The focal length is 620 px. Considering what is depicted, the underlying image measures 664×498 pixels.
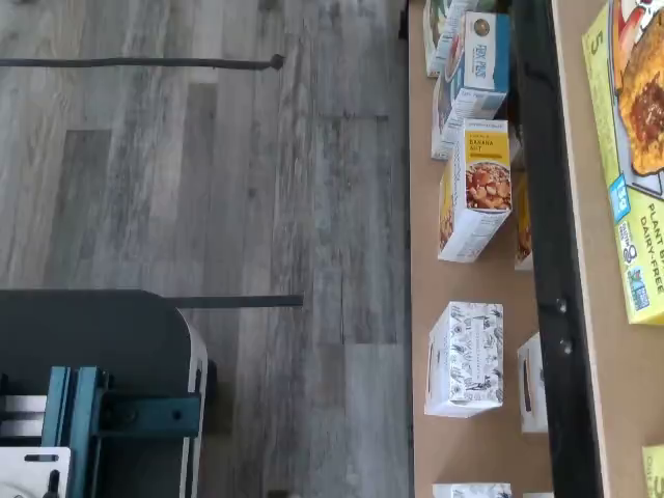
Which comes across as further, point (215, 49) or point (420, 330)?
point (215, 49)

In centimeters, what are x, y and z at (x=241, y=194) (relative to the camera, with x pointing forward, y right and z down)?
(109.4, -17.4, -11.5)

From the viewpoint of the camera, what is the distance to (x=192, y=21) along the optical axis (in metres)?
1.22

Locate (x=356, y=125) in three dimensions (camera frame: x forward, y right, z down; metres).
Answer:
(1.139, 0.028, -0.246)

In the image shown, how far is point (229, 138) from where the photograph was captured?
3.714ft

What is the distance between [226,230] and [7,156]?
42.4 centimetres

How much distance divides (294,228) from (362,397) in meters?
0.31

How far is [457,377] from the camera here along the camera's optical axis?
2.403ft

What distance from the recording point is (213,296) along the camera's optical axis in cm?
103.7

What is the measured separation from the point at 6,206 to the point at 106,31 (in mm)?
388

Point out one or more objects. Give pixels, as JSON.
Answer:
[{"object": "shelf board", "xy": [607, 343]}]

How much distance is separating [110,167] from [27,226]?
0.17m

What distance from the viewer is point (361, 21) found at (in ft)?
3.99

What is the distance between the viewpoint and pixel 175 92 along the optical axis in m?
1.17

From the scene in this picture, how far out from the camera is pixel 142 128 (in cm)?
114.0

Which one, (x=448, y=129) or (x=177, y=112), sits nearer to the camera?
(x=448, y=129)

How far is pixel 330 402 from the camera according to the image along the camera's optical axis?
976mm
